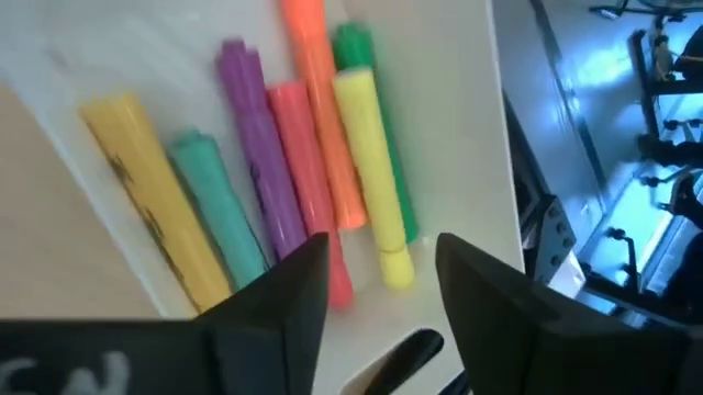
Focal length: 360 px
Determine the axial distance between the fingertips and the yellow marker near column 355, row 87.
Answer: approximately 7.2 centimeters
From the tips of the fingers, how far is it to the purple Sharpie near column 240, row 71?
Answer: approximately 9.8 centimeters
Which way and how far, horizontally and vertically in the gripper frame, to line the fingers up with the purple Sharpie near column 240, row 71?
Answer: left: 5.6 centimeters and up: 5.2 centimeters
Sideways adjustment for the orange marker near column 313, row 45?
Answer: left: 2.7 centimeters
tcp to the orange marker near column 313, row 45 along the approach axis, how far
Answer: approximately 7.7 centimeters
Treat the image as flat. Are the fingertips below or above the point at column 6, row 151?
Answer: below
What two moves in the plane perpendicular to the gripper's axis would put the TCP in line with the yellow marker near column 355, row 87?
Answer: left: 0.8 centimeters and up: 4.5 centimeters
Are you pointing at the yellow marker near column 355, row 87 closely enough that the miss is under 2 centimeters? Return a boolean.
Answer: false
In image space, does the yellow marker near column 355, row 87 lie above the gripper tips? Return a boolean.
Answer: true
